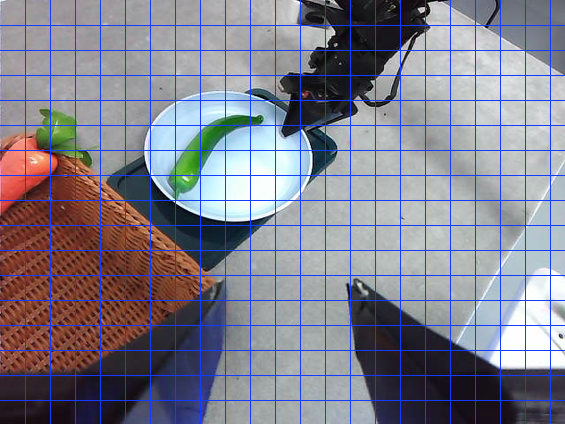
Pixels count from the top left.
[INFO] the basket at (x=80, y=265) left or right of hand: left
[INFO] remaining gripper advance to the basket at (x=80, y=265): 23.6 centimetres
